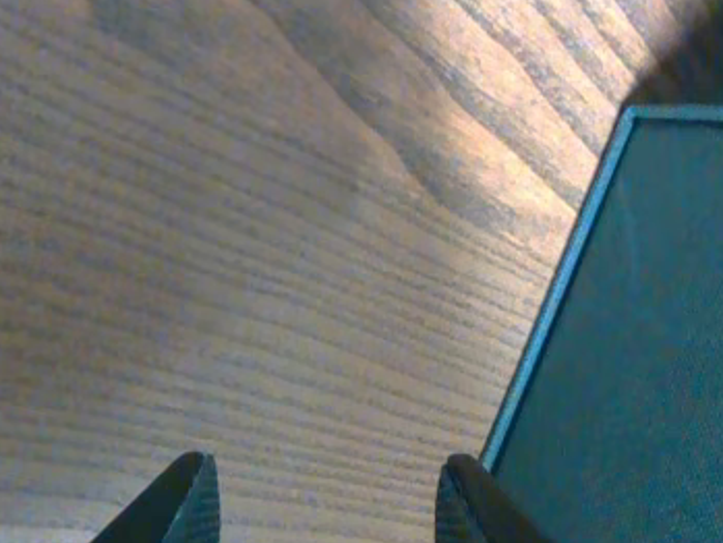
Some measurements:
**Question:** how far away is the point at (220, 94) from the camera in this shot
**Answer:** 11.3 cm.

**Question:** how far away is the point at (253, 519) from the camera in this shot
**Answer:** 13.9 cm.

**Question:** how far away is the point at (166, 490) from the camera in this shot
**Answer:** 7.9 cm.

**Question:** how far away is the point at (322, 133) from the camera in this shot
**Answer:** 12.6 cm.

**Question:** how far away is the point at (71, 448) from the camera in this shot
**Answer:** 11.2 cm.

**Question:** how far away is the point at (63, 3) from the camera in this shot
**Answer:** 9.5 cm.

